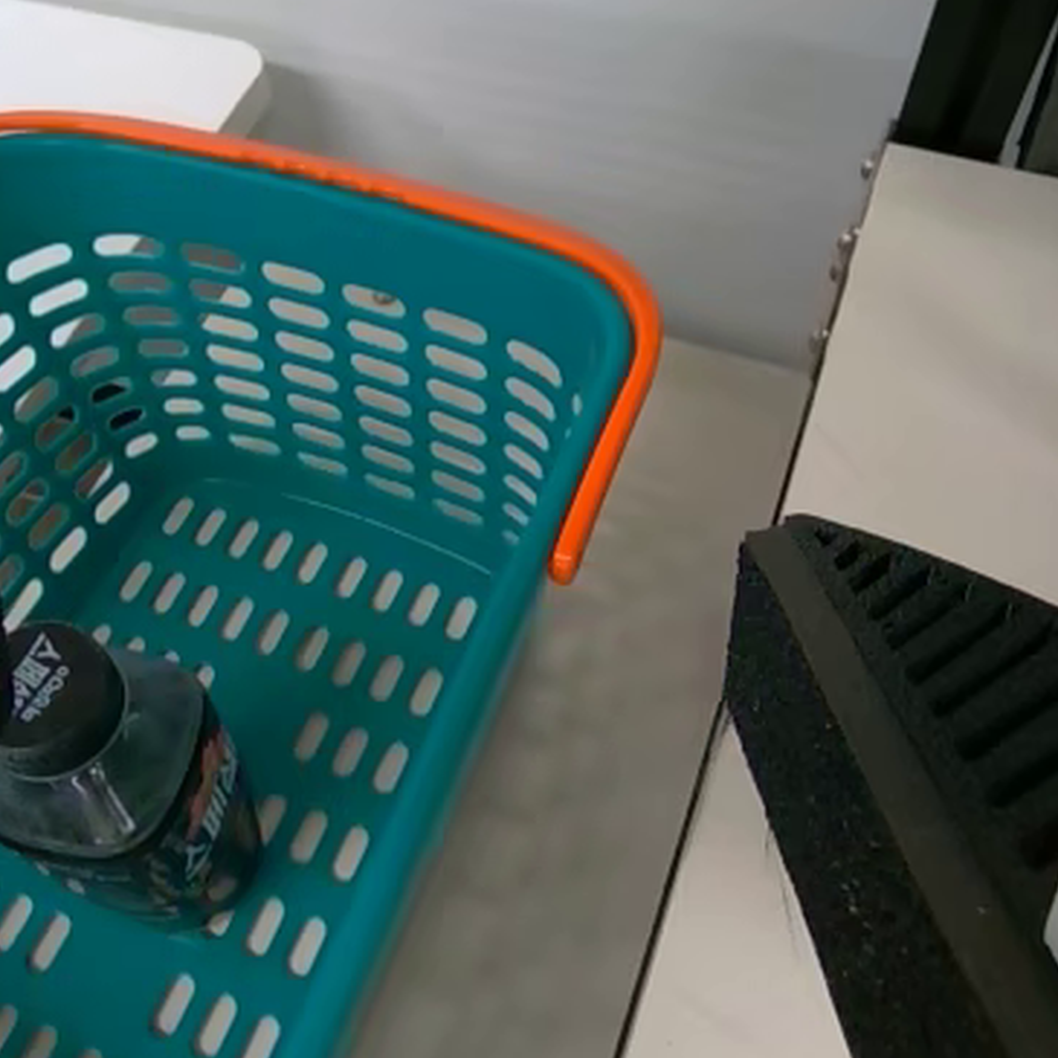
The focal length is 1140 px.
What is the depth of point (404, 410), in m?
0.456
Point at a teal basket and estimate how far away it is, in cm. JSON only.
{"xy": [273, 418], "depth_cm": 49.8}
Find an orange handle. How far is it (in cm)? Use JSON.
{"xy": [569, 244], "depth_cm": 35.6}
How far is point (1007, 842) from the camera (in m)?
0.076
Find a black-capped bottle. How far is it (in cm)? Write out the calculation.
Location: (111, 781)
Endpoints: (84, 891), (165, 661)
Size in pixels = √((165 − 84)² + (891 − 661)²) = 244 px
Actual size ≈ 7.3 cm
Distance from the camera = focal length × actual size ÷ size in pixels = 1140 × 7.3 ÷ 244 = 34.1 cm
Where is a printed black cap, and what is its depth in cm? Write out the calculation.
Location: (68, 685)
Endpoints: (56, 774), (71, 627)
Size in pixels = √((71 − 56)² + (774 − 627)²) = 148 px
Actual size ≈ 3.9 cm
Distance from the camera = focal length × actual size ÷ size in pixels = 1140 × 3.9 ÷ 148 = 30.0 cm
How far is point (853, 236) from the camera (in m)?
0.434
